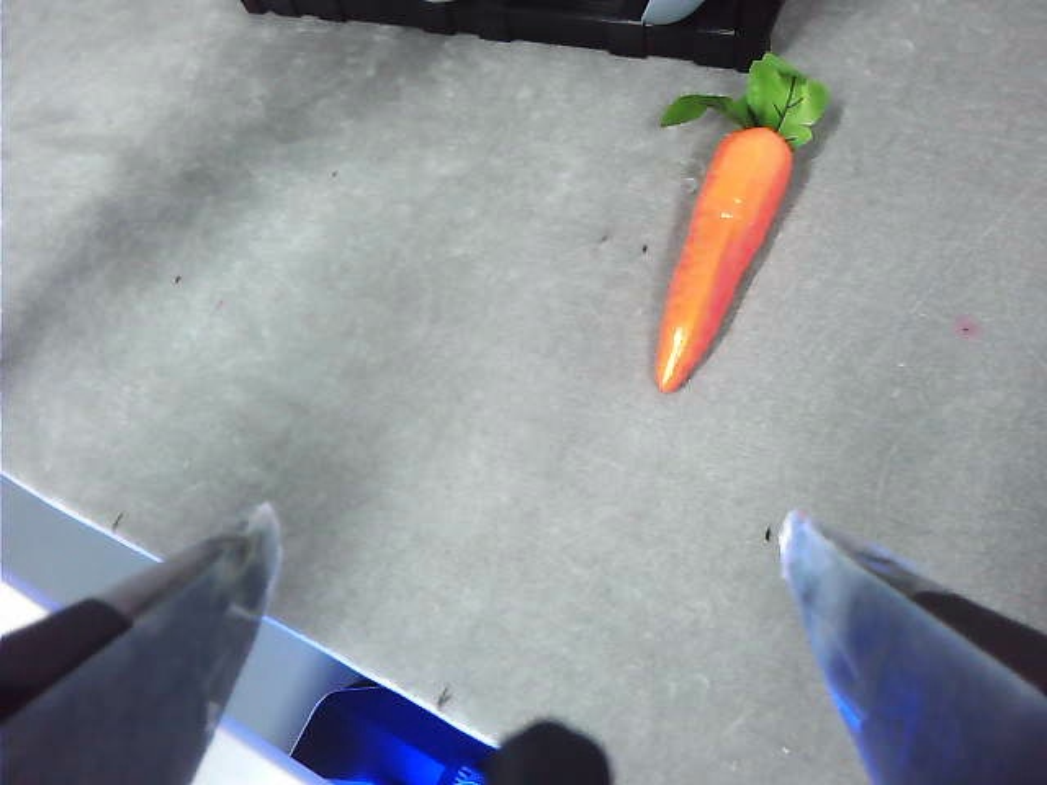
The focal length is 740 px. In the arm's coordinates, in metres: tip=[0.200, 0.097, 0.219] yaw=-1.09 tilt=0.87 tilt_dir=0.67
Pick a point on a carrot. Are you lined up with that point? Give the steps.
Carrot: at (720, 246)
Spot straight below the gripper: (635, 671)
Error right in the picture ≈ 0.054 m
Error up in the picture ≈ 0.188 m
Picture right, in the arm's axes = (cos(yaw), sin(yaw)) = (cos(-1.09), sin(-1.09)) = (0.462, -0.887)
Picture up, in the arm's axes = (-sin(yaw), cos(yaw)) = (0.887, 0.462)
Move = error right × picture right + error up × picture up = 0.054 × (0.462, -0.887) + 0.188 × (0.887, 0.462) = (0.192, 0.039) m
New position = tip + move = (0.200, 0.097) + (0.192, 0.039) = (0.392, 0.136) m
Length of the move = √(0.192² + 0.039²) = 0.196 m
Lined up (within 0.02 m)? 0.196 ≥ 0.02, so no
